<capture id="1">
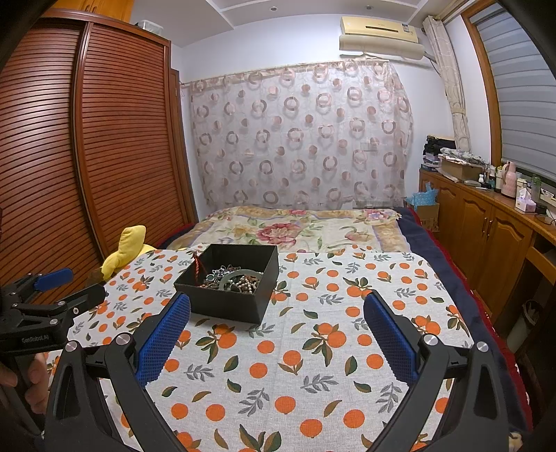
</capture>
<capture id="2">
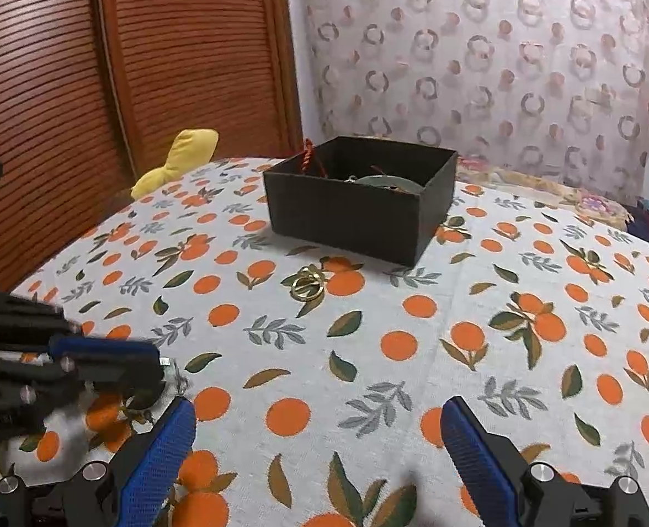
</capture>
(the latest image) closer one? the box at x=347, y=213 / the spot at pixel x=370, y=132 the box at x=347, y=213
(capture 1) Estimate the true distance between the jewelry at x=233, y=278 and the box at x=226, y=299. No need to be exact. about 8 centimeters
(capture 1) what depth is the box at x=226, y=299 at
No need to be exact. about 26 centimeters
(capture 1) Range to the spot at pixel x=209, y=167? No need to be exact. about 221 centimeters
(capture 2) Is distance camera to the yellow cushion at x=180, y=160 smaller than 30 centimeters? no
